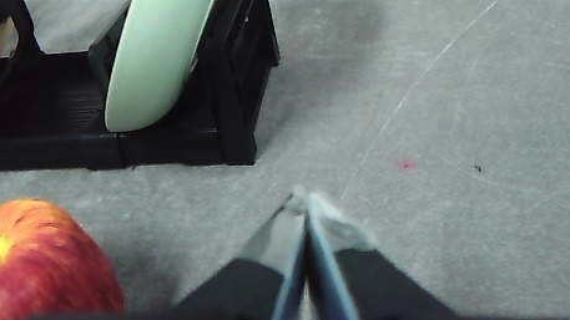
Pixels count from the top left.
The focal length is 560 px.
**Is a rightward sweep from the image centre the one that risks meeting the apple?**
No

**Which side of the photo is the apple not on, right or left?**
Right

